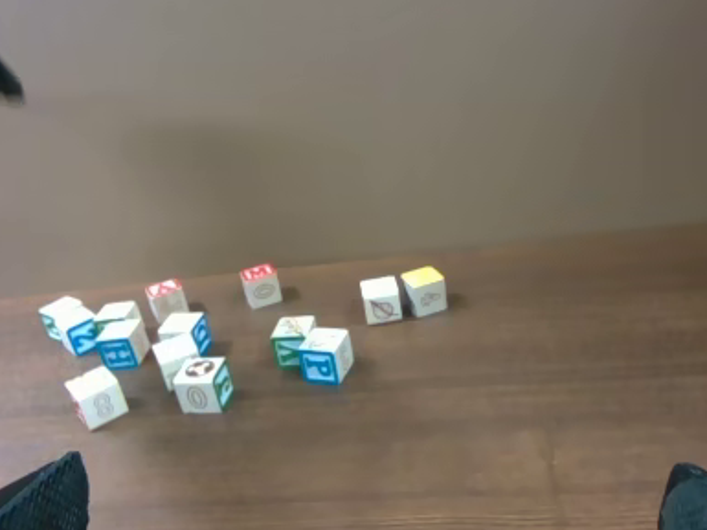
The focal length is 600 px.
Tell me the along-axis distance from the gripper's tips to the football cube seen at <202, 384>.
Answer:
273 millimeters
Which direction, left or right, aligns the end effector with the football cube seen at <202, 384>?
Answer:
left
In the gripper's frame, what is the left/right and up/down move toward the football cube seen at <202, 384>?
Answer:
left 122 millimeters, down 172 millimeters
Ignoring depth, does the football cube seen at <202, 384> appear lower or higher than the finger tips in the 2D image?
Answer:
higher
